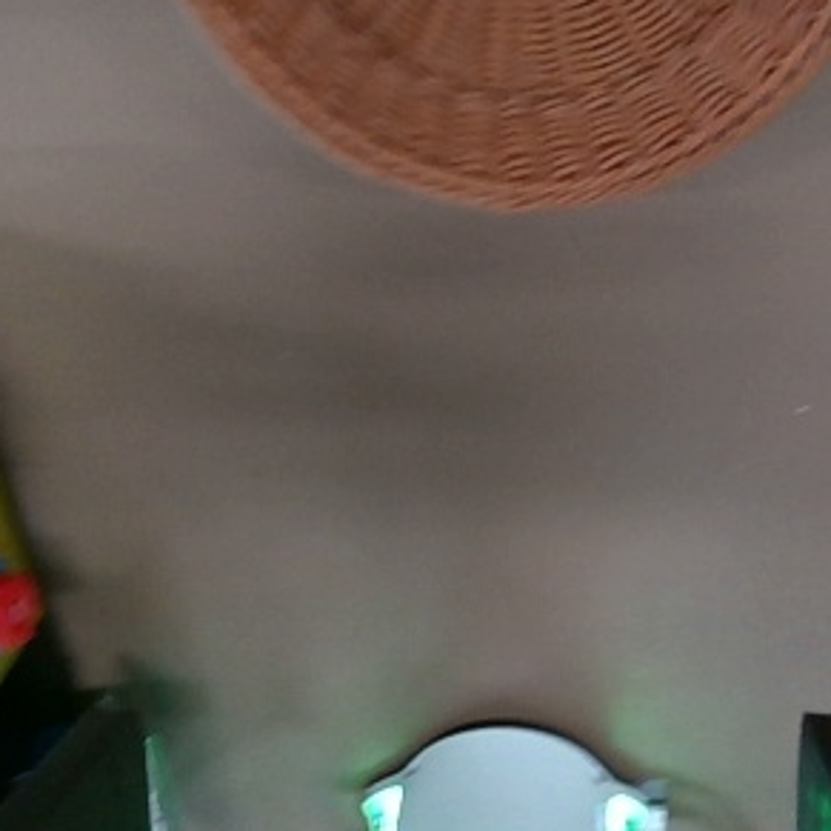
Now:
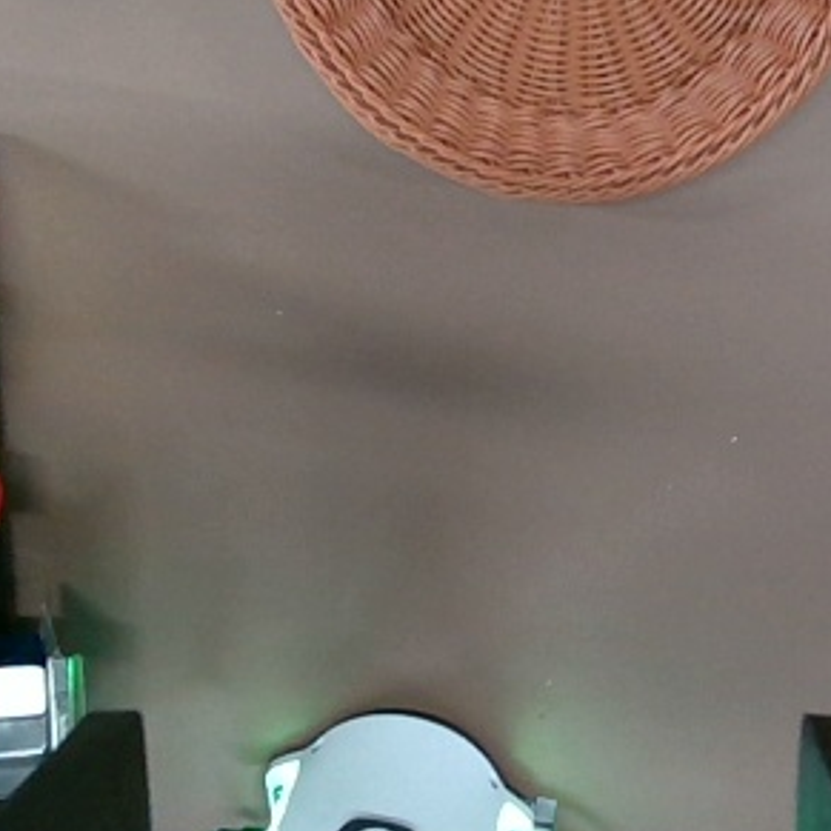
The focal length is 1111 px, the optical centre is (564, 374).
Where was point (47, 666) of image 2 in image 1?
hidden
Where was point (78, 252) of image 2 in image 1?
[57, 327]
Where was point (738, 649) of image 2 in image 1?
out of view
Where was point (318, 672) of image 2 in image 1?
[400, 698]
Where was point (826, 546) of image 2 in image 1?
out of view
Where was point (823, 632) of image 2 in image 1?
out of view
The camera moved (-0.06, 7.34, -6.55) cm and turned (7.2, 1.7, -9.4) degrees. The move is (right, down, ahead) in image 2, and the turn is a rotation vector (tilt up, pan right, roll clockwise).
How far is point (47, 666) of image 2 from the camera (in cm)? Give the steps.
Same point in image 1: hidden, so can't triangulate
Estimated depth ≈ 68.6 cm
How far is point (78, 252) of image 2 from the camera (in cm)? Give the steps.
Same point in image 1: (57, 327)
Lens distortion: small
Without the rotation = (57, 327) rotated by (-7.2, -1.7, 9.4) degrees = (21, 380)
Shift in y = 380 - 252 = 128 px
Pixels from centre = 380 - 374 = 6 px
Depth = (focal length * move down - pixels from centre * move ahead) / shift = (1111 * 7.34 - 6 * (-6.55)) / 128 = (8154.74 - (-39.3)) / 128 = 8194.04 / 128 = 64.0 cm
